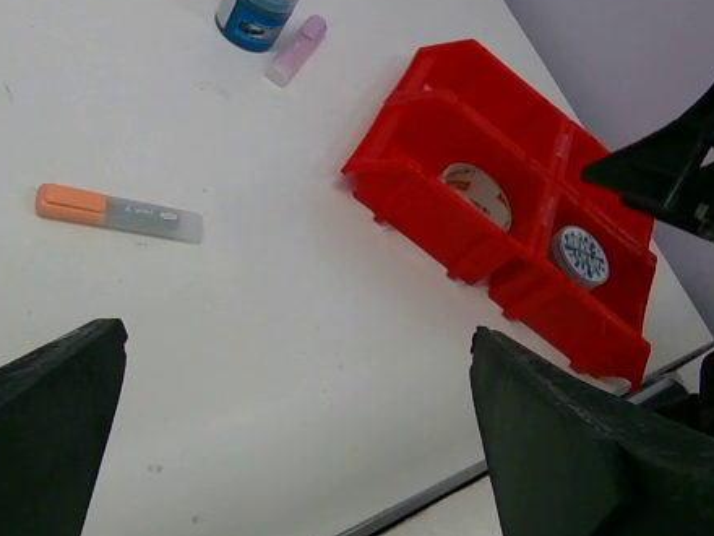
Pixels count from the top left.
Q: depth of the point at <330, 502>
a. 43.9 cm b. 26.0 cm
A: a
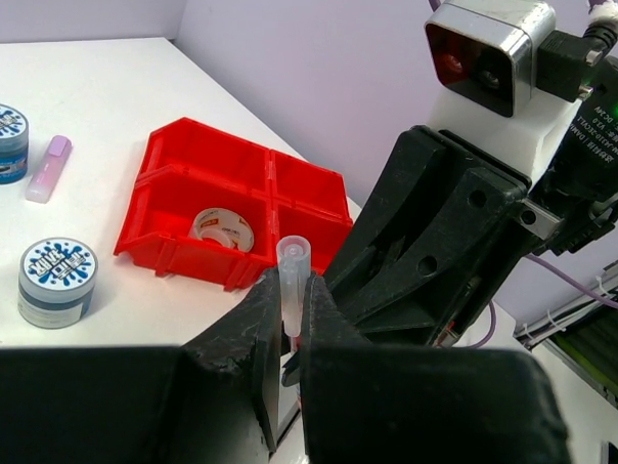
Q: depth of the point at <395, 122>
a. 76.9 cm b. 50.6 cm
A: a
